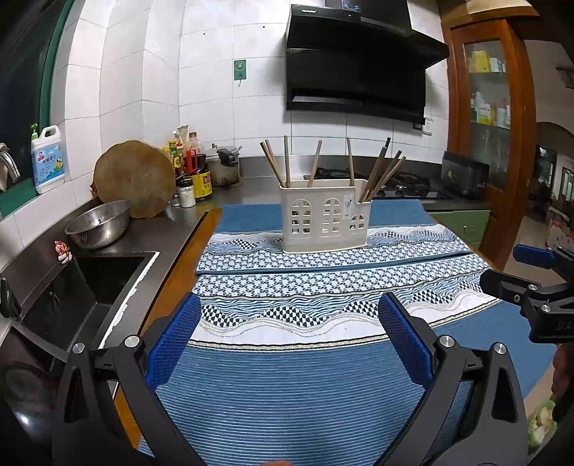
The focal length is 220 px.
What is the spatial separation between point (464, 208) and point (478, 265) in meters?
0.72

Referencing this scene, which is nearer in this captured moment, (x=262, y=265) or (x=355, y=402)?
(x=355, y=402)

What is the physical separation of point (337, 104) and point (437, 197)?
2.423 ft

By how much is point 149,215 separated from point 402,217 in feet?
2.92

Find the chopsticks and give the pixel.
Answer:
[374, 170]

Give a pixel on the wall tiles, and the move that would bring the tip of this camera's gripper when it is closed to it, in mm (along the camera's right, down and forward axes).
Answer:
(208, 79), offset (-461, -903, 848)

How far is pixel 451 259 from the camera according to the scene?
16.58 inches

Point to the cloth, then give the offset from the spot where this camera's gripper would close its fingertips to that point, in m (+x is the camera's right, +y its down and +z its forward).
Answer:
[287,387], offset (-0.002, 0.149, 0.083)

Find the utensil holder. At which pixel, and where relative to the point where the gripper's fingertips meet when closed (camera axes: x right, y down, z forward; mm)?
(325, 222), offset (73, -53, 317)

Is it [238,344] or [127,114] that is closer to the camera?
[238,344]

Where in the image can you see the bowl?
(98, 224)

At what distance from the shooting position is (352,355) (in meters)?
0.25

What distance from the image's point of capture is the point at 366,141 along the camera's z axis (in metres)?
1.23

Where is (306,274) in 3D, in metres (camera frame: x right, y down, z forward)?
(0.031, 0.080, 0.412)

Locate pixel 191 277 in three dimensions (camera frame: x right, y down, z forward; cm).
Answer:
(-19.5, 9.2, 40.4)

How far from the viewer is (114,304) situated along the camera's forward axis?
12.75 inches

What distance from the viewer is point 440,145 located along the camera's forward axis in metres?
1.26

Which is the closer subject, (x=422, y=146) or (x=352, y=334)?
(x=352, y=334)

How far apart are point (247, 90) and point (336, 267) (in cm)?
110.8

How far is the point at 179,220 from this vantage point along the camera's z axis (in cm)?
69.6

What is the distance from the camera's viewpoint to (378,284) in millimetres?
375

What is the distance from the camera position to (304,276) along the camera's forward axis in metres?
0.41
